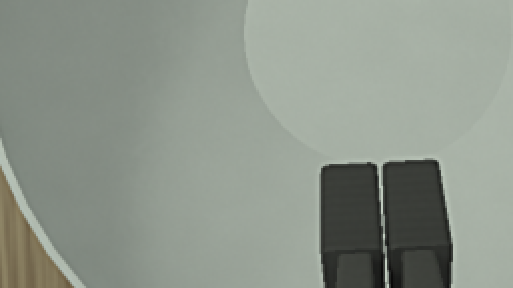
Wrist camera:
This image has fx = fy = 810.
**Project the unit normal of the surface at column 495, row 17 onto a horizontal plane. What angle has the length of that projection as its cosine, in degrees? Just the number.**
90

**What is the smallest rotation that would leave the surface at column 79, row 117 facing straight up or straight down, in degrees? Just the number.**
60

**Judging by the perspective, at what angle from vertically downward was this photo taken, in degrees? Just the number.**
10

